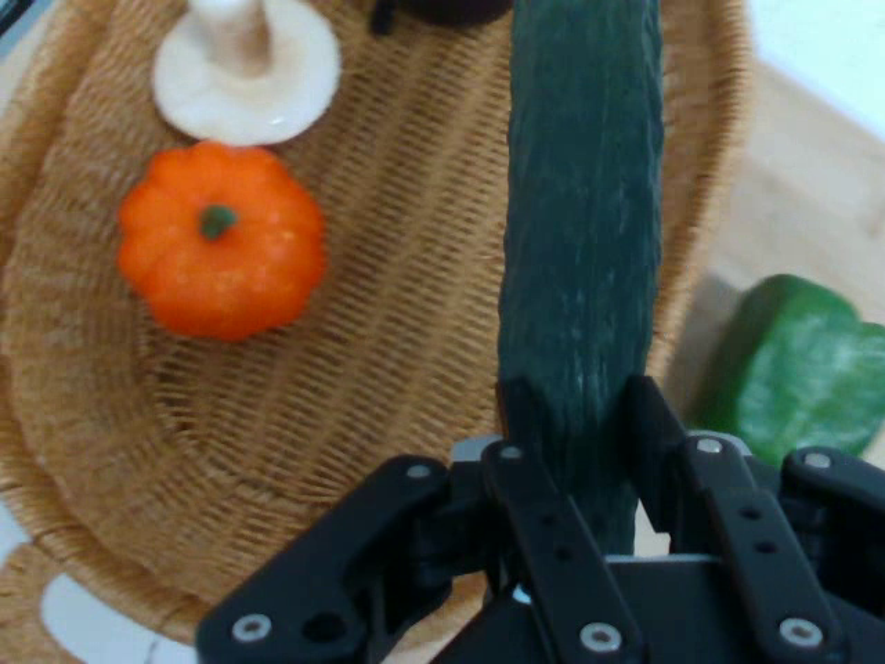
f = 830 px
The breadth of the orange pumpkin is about eight centimetres.
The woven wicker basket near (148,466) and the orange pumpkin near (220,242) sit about eleven centimetres from each other.
